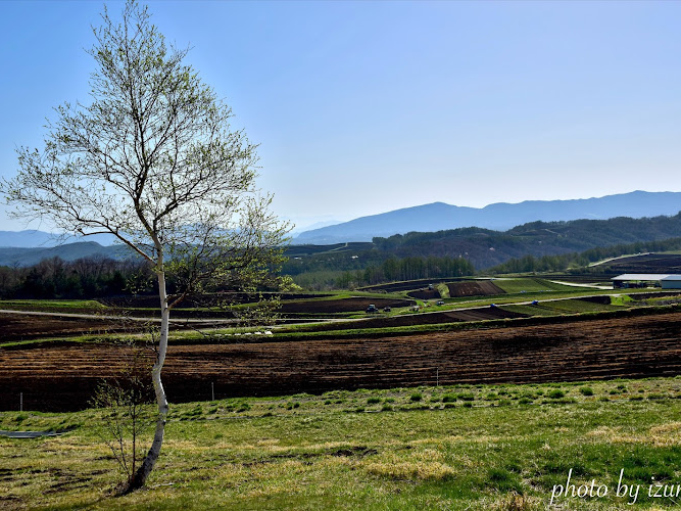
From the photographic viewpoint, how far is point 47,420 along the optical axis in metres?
30.1

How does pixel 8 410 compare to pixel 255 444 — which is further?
pixel 8 410

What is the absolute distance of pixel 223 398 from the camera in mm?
35486

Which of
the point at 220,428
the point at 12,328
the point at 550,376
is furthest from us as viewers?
the point at 12,328

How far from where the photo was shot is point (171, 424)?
26.5 metres

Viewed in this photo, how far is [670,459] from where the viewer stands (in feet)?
36.9

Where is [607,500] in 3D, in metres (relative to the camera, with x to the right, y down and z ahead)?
(5.89, 5.39, 9.68)

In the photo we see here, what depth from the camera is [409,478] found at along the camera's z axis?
12.1m

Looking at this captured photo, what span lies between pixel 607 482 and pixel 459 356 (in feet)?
108

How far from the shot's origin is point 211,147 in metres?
14.6

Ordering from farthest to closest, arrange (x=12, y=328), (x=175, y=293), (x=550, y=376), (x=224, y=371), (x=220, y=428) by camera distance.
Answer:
(x=12, y=328), (x=224, y=371), (x=550, y=376), (x=220, y=428), (x=175, y=293)

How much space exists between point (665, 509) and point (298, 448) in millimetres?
12409

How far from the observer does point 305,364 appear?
43.3 m

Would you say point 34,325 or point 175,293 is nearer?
point 175,293

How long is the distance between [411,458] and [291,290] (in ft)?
23.4

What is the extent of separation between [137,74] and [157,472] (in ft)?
42.3

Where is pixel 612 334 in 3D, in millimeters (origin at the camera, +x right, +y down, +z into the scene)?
(28262, 8258, 45698)

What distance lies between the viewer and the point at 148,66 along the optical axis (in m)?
14.1

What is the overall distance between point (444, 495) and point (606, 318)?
54.0 m

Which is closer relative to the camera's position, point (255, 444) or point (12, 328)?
point (255, 444)

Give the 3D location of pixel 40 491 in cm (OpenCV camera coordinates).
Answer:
(-883, 694, 1346)

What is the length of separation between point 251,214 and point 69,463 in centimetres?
1185

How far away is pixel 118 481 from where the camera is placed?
46.0 ft
